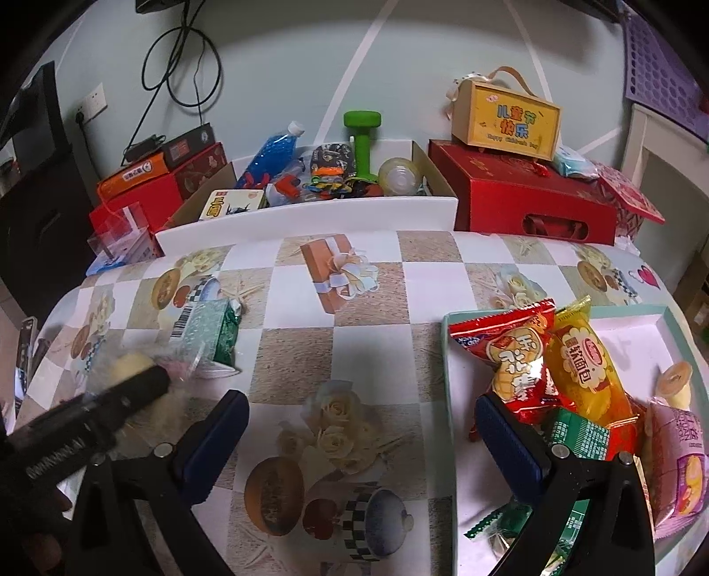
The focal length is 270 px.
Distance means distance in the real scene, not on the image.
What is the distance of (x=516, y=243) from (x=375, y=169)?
14.27 inches

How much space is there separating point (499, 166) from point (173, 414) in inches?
20.21

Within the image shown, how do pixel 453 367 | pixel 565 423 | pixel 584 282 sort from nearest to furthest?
1. pixel 565 423
2. pixel 453 367
3. pixel 584 282

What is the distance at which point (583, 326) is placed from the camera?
134 millimetres

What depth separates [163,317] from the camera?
228 mm

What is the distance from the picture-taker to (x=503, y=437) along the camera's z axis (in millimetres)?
78

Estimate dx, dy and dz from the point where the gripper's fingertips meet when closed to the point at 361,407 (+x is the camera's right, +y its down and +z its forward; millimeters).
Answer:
(1, 26, 44)

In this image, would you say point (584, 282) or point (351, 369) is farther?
point (584, 282)

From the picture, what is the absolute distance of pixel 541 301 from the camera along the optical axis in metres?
0.149

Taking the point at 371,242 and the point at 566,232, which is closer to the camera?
the point at 371,242

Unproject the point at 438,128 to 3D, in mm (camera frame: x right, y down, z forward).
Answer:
(166, -384, 455)

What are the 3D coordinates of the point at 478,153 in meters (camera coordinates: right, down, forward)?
(0.220, -0.296, 0.405)

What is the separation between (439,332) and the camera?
20.7 centimetres

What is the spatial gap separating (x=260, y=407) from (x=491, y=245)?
26.8 cm

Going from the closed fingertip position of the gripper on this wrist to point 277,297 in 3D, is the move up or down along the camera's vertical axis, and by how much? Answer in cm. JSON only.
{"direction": "up", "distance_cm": 5.0}

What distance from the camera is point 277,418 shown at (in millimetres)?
169

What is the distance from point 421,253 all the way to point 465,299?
6.5cm

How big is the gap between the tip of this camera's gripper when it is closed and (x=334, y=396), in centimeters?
5.7

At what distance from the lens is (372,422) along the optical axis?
166 mm

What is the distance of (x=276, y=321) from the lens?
0.724 feet

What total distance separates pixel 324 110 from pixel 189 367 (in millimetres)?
529

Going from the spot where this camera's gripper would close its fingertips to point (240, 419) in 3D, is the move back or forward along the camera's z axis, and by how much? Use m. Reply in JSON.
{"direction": "back", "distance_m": 0.034}

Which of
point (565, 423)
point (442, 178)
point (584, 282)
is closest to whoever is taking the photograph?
point (565, 423)

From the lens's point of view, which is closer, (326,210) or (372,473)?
(372,473)

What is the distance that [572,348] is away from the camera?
0.432ft

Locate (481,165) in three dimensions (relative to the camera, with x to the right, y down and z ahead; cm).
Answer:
(19.3, -23.3, 35.3)

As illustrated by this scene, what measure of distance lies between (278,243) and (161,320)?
5.92 inches
